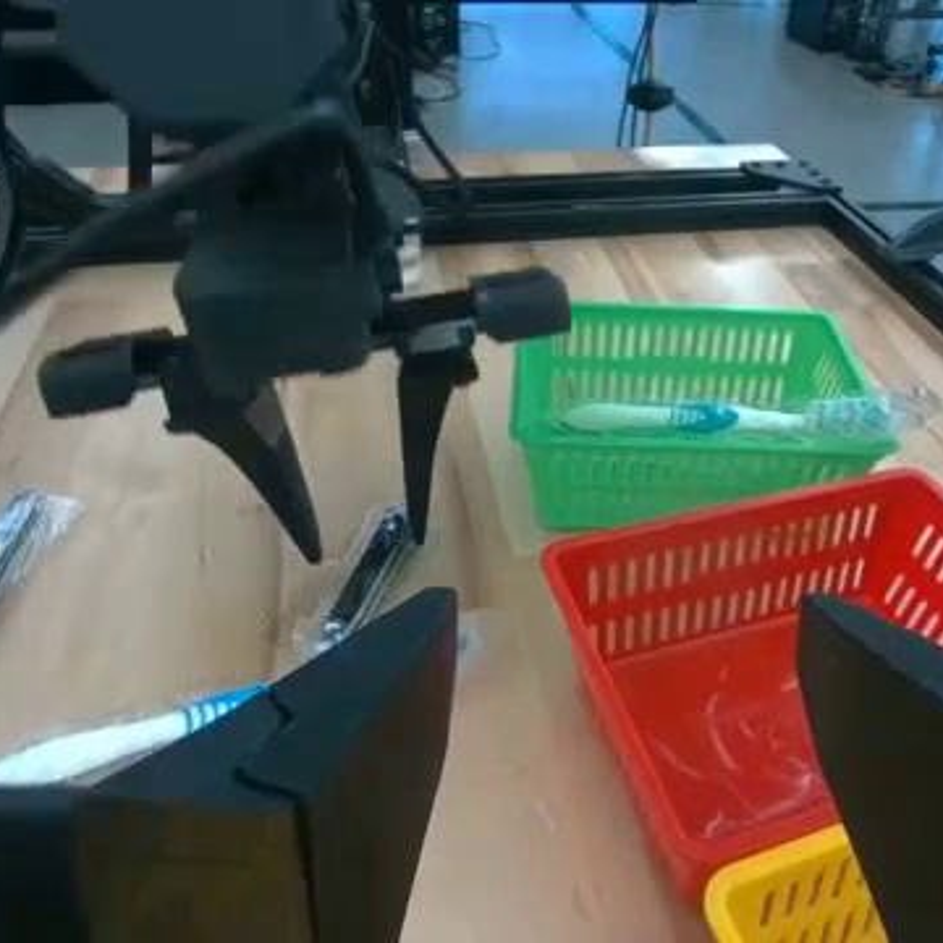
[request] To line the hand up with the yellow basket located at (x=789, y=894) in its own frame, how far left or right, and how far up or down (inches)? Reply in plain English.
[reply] The in-plane displacement from the gripper axis to the yellow basket located at (x=789, y=894) amounts to 1.7 in to the right and 4.3 in down.
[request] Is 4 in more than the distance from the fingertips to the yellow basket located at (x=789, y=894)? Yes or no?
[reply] No.
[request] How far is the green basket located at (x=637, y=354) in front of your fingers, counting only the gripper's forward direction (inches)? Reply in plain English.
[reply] The forward offset of the green basket located at (x=637, y=354) from the gripper's fingertips along the tool axis is 12.8 in.
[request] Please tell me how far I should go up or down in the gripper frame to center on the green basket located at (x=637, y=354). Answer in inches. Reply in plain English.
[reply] The up/down move of the end effector in its own frame that lines it up with the green basket located at (x=637, y=354) is 1.5 in down.
